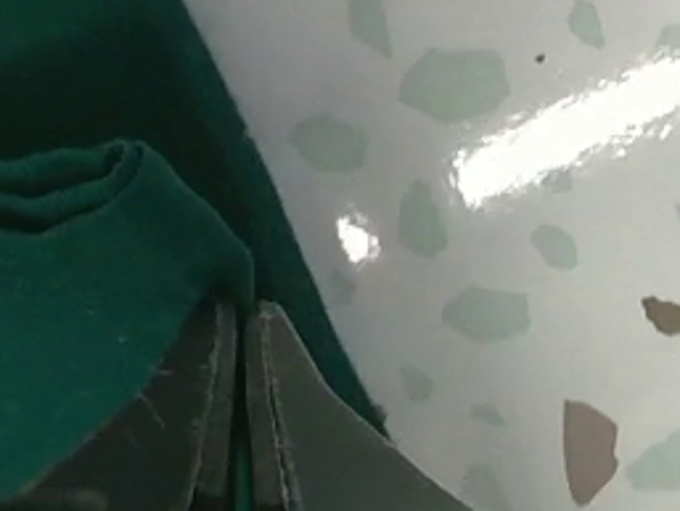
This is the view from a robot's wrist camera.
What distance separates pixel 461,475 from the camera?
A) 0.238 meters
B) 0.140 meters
A)
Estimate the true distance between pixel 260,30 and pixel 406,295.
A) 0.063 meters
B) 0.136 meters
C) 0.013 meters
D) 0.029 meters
A)
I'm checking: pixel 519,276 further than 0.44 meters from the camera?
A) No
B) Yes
A)
